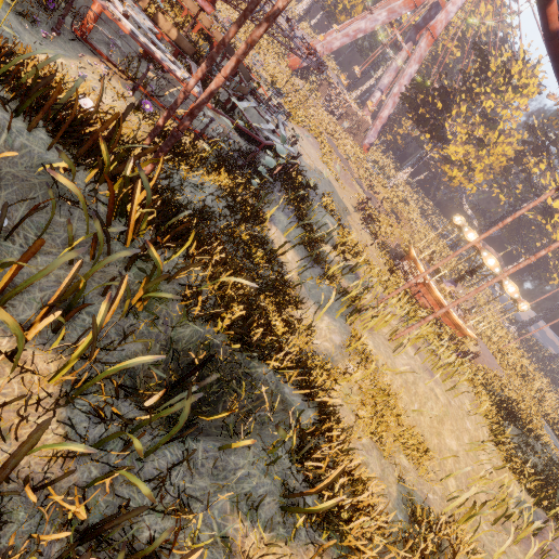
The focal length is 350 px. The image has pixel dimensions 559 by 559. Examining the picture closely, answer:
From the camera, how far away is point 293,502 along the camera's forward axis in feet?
13.2

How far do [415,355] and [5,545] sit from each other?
511 inches

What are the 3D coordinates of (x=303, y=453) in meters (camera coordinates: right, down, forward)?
(0.32, 2.18, 4.31)

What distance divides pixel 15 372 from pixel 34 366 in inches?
5.7

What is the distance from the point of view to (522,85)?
33430 mm

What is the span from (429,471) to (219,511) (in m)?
8.30

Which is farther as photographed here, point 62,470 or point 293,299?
point 293,299

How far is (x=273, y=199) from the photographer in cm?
1263

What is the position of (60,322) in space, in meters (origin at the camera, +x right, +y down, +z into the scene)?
(-2.13, 0.42, 3.56)

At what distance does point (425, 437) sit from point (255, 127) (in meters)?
12.7

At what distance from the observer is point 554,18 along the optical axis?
759cm

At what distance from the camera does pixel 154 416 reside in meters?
3.42

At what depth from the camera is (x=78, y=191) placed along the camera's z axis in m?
3.91

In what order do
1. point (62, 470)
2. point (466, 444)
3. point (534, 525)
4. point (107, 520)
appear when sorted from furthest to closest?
1. point (466, 444)
2. point (534, 525)
3. point (62, 470)
4. point (107, 520)

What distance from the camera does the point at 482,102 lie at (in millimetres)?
36547

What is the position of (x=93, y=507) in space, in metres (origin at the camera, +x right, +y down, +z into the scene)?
(-1.55, 1.92, 3.03)

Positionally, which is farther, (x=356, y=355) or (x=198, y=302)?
(x=356, y=355)

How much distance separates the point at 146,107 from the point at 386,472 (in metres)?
10.1

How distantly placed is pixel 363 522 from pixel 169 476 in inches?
104

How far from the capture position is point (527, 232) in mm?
59862

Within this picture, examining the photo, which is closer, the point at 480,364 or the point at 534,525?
the point at 534,525

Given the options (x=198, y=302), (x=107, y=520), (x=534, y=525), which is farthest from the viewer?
(x=534, y=525)

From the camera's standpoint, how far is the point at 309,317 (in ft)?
33.5
